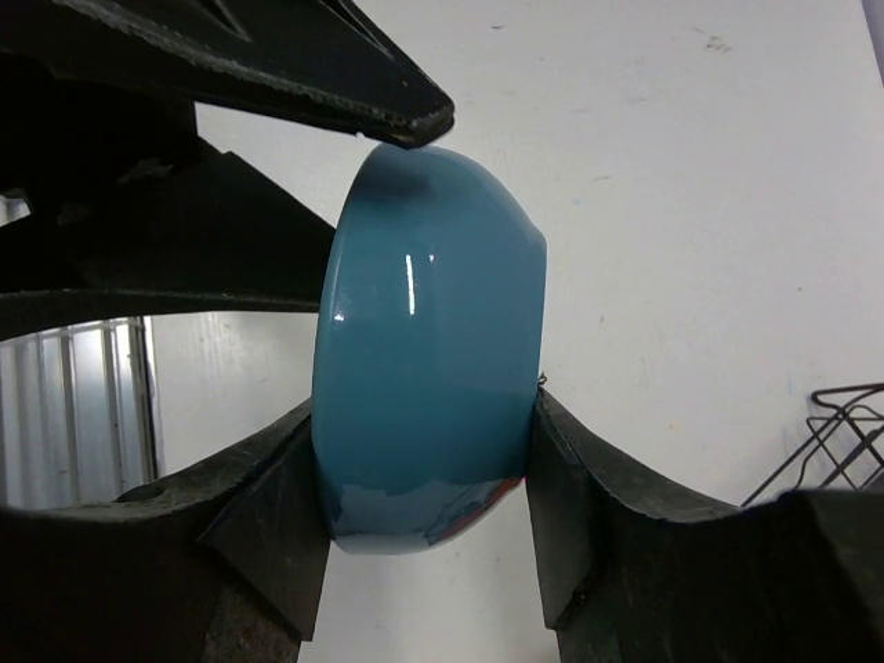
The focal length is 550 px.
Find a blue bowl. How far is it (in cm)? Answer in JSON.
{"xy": [428, 337], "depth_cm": 10.6}
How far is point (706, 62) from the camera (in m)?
0.510
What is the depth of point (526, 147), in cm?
47.2
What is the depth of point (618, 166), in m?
0.482
